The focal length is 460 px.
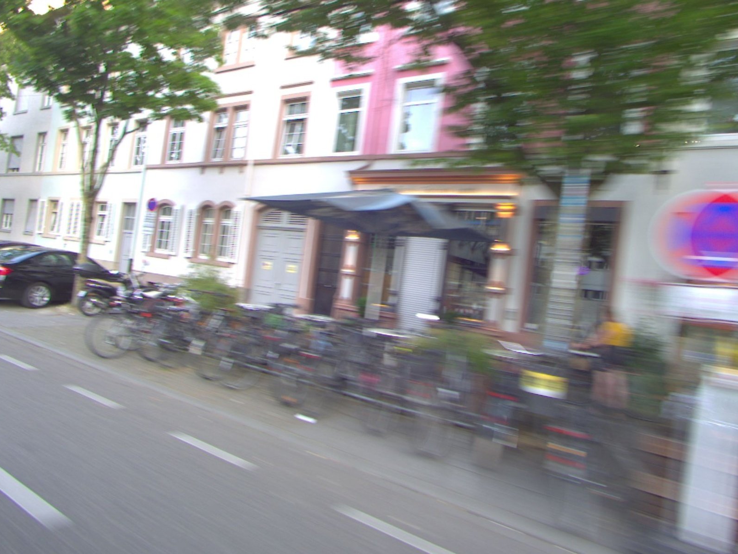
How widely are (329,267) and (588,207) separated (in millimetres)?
8753

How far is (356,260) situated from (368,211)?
664 cm

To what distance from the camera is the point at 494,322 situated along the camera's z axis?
1003 centimetres

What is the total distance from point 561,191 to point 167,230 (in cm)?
1599

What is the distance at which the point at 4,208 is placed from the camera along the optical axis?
25749mm

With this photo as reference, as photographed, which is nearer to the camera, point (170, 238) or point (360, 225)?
point (360, 225)

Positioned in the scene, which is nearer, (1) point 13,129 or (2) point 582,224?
(2) point 582,224

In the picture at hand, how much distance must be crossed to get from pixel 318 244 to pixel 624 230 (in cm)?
796

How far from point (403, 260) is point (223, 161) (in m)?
8.04

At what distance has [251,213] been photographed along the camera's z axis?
14928 millimetres

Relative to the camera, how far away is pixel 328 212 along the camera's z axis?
24.9 ft

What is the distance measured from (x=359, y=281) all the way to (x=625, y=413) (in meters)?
7.18

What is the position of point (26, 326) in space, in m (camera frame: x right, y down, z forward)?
(-6.68, 0.93, 9.13)

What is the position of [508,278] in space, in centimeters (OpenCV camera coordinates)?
(316, 4, 1017)

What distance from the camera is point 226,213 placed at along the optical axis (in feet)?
55.1

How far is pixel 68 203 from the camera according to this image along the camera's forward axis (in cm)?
2164

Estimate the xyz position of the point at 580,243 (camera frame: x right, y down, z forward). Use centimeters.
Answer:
(247, -38, 523)

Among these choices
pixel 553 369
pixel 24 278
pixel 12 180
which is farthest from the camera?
pixel 12 180

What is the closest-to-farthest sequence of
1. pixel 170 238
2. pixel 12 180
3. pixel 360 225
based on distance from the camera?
pixel 360 225
pixel 170 238
pixel 12 180

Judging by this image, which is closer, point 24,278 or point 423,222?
point 423,222

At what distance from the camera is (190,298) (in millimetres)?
9046

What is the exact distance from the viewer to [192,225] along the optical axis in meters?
16.4

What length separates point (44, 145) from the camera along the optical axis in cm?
2380
